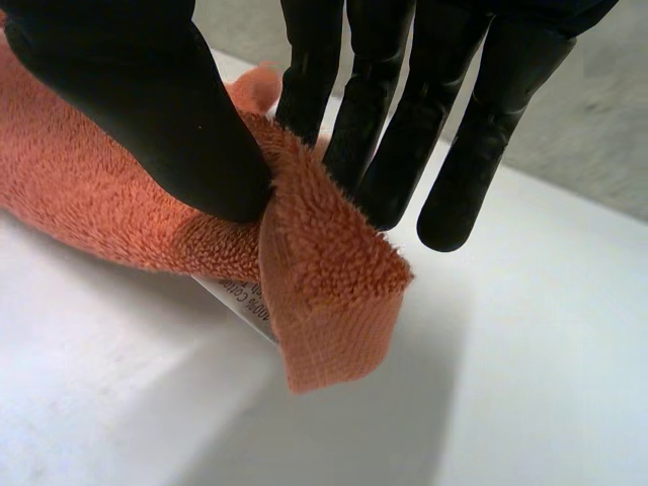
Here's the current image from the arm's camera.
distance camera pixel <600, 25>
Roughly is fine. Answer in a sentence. Pixel <600, 25> appears at a camera distance of 48 centimeters.
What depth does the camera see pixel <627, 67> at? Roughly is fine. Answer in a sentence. Pixel <627, 67> appears at a camera distance of 48 centimeters.
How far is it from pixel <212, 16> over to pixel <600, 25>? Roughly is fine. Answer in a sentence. Going straight from pixel <212, 16> to pixel <600, 25> covers 60 centimeters.
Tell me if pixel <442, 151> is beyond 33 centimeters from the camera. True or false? true
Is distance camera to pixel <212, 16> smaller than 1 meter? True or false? true
